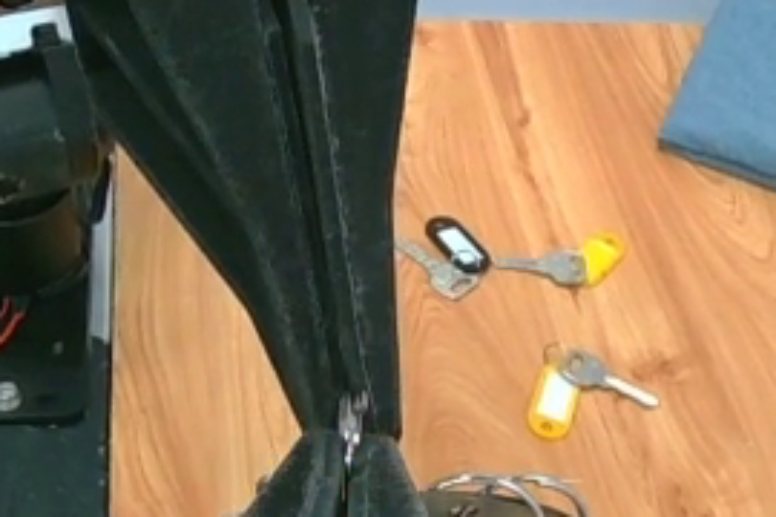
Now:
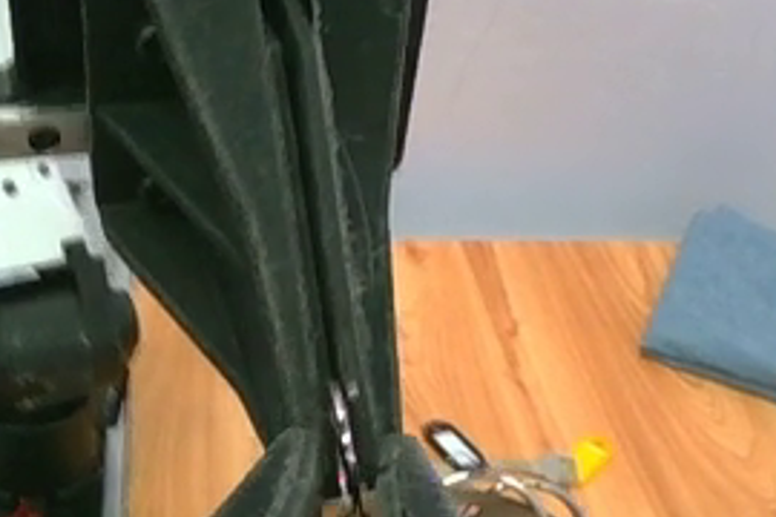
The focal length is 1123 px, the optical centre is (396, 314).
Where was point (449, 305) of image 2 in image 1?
[456, 92]
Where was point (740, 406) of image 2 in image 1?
[760, 203]
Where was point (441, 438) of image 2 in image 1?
[444, 234]
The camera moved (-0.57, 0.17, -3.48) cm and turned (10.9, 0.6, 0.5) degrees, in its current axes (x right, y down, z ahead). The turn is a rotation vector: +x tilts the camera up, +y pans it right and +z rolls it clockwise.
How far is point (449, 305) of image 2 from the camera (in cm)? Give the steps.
Match in image 1: (456, 92)
Lens distortion: small
Corrected for the turn = (456, 92) rotated by (-10.9, -0.6, -0.5) degrees = (442, 308)
Parallax in x = 442 - 449 = -7 px, too small to triangulate
Estimated depth ≈ 79.2 cm
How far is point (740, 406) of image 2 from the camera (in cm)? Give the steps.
Match in image 1: (760, 203)
Lens distortion: small
Corrected for the turn = (760, 203) rotated by (-10.9, -0.6, -0.5) degrees = (747, 414)
Parallax in y = 414 - 406 = 8 px, too small to triangulate
Estimated depth ≈ 74.1 cm
